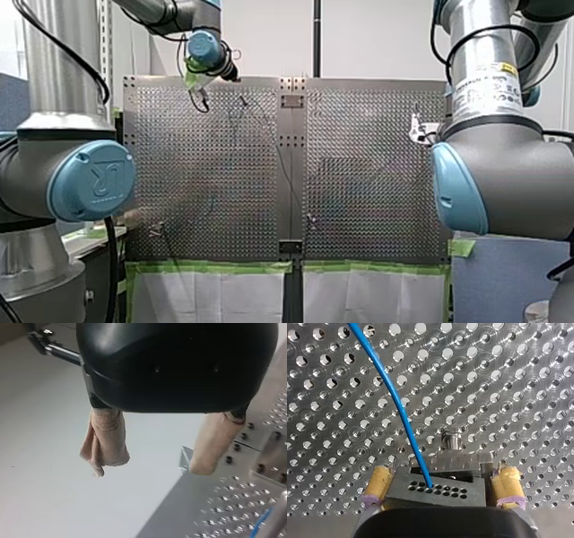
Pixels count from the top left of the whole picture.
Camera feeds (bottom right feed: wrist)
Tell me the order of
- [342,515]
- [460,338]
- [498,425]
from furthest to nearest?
[342,515], [498,425], [460,338]

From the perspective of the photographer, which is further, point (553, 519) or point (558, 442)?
point (553, 519)

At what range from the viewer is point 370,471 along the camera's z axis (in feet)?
0.960

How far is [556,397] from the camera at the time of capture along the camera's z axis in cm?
24.1

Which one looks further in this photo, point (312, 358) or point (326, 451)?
point (326, 451)

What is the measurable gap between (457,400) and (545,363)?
82mm

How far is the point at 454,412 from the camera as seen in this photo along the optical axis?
0.254 metres

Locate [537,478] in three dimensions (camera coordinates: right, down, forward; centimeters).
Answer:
(11.6, 5.2, 28.6)

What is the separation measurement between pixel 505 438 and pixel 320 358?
0.602ft

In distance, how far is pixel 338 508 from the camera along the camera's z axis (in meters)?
0.320

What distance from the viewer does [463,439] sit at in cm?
26.8

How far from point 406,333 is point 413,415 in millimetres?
74

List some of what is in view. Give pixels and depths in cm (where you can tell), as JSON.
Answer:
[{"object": "blue cable", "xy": [401, 407]}, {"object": "round stud", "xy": [453, 440], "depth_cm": 25.7}, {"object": "black multi-hole connector block", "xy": [438, 491]}, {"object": "perforated metal table", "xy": [541, 390], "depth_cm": 23.9}]

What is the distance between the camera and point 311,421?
26.7 cm

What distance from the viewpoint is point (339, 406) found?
0.259 m

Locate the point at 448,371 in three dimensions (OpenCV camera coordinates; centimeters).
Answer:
(1.6, -5.1, 23.6)

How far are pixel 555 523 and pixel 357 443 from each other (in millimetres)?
248

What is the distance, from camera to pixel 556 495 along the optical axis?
0.971 ft
